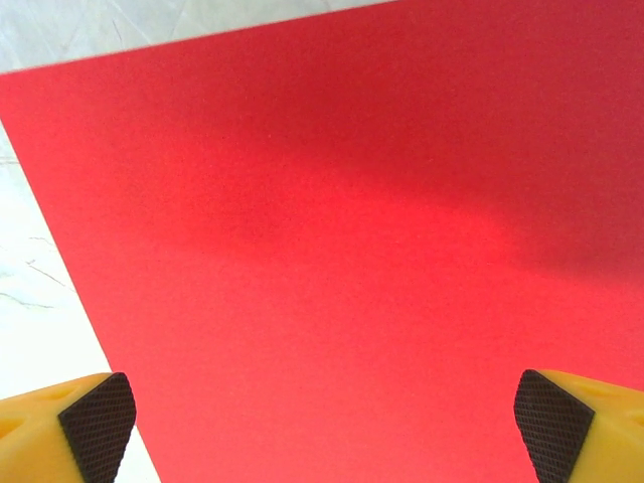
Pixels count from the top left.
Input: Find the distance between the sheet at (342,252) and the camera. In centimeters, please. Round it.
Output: roughly 12 cm
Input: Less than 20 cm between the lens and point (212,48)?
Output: yes
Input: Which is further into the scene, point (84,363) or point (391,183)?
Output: point (84,363)
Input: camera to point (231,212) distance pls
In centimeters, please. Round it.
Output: roughly 12 cm
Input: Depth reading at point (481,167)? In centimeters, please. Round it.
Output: roughly 11 cm
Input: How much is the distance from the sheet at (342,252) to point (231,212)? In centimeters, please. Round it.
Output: roughly 4 cm
